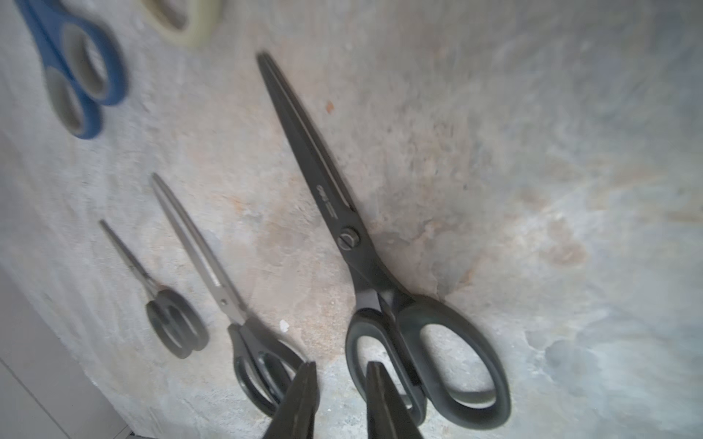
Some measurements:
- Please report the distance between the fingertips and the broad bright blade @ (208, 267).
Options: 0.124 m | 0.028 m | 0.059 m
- 0.124 m
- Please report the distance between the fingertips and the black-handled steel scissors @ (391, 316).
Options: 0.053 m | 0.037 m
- 0.037 m
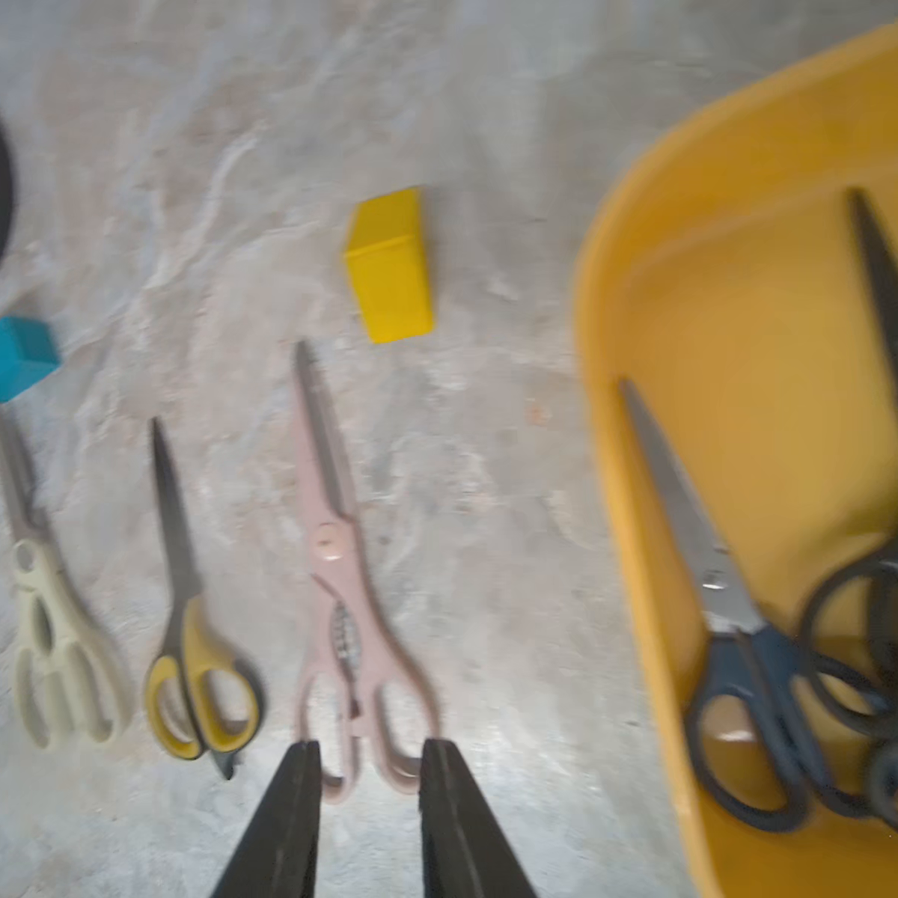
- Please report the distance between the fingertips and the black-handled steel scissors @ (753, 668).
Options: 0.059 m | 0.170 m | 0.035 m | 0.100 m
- 0.170 m
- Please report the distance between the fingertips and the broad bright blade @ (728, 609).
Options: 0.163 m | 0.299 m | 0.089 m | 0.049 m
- 0.163 m
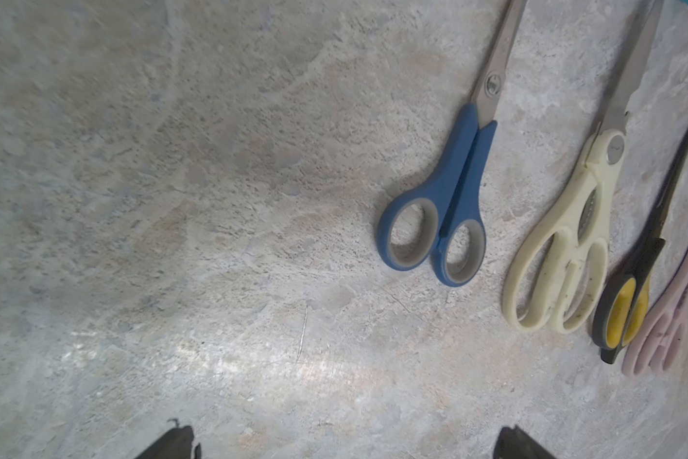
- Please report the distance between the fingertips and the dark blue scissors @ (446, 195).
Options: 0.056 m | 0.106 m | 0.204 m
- 0.106 m
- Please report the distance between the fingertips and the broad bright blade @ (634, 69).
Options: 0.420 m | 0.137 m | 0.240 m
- 0.240 m
